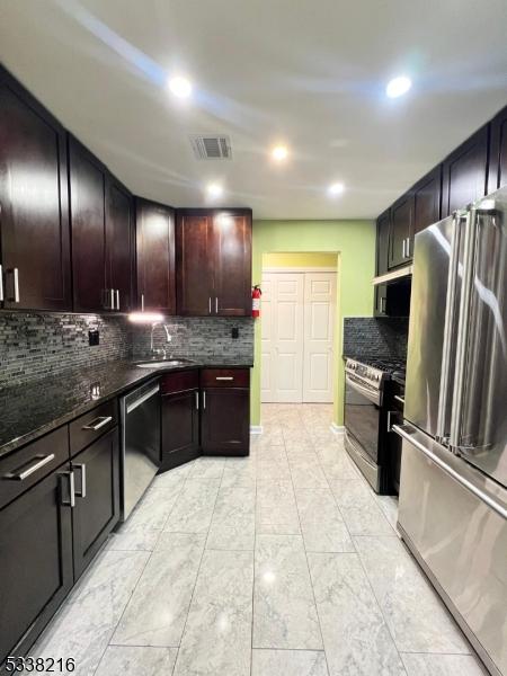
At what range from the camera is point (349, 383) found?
305 cm

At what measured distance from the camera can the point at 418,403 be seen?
1667 mm

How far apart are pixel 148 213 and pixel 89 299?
1247 millimetres

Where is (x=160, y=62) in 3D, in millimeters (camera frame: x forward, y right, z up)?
(1288, -394, 1167)

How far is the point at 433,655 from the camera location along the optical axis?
1.24 metres

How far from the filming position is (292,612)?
1.41 m

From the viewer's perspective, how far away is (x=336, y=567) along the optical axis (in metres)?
1.67

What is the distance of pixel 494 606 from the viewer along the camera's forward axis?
1.13 meters

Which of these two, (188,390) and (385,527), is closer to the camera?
(385,527)

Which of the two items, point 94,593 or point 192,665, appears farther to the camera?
point 94,593

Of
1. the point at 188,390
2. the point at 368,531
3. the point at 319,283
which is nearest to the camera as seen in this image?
the point at 368,531

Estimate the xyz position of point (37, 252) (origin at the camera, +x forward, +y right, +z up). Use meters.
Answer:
(1.57, -1.12, 0.44)

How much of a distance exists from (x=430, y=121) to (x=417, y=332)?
1.15 meters

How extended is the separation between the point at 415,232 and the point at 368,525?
2.22 metres

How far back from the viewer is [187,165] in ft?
7.10

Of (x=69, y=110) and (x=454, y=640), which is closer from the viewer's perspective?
(x=454, y=640)

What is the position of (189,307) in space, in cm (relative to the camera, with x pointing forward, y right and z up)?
(314, -66, 32)

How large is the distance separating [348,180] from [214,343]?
6.85 feet

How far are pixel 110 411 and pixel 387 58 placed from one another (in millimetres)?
2176

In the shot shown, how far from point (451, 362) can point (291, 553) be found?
4.55 ft

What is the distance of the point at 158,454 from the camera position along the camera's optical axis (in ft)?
8.52

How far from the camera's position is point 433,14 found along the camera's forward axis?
1.07m

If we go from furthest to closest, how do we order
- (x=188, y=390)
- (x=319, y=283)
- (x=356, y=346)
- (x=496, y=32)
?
1. (x=319, y=283)
2. (x=356, y=346)
3. (x=188, y=390)
4. (x=496, y=32)
